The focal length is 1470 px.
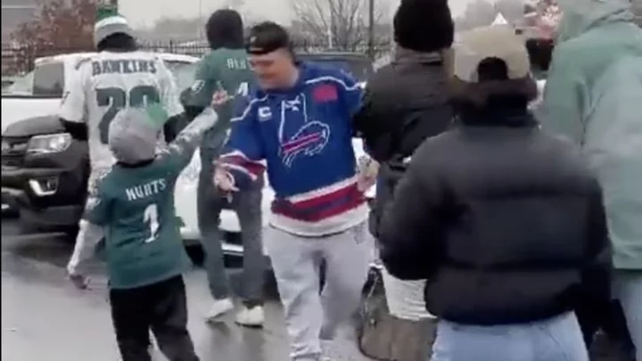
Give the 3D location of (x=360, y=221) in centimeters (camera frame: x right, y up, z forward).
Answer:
(17, -18, 631)

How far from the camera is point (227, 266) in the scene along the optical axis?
10.1 metres

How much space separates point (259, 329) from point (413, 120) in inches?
118

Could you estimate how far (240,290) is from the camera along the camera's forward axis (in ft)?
28.9

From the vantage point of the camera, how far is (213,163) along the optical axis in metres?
8.30

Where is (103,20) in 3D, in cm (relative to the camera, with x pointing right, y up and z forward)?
(-111, 82, 755)

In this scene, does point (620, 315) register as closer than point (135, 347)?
Yes

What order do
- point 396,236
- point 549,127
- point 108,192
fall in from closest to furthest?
point 396,236 → point 549,127 → point 108,192

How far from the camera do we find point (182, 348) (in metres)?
6.39

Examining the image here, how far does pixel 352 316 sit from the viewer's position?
23.2 feet

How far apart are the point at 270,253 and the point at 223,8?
256 centimetres

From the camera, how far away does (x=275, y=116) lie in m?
6.16

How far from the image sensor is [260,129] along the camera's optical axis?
20.3 feet

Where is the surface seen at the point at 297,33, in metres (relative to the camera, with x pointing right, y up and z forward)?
(-0.15, 0.94, 9.45)

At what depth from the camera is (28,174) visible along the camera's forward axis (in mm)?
8961

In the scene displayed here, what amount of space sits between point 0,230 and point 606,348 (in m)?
3.55

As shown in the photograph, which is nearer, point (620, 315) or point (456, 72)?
point (456, 72)

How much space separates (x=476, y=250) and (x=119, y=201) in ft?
8.01

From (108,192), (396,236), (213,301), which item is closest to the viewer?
(396,236)

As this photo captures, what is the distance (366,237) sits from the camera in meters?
6.36

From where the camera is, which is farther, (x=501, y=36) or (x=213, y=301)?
(x=213, y=301)

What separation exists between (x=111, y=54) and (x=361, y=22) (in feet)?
16.2

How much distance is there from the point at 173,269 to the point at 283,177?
612 millimetres
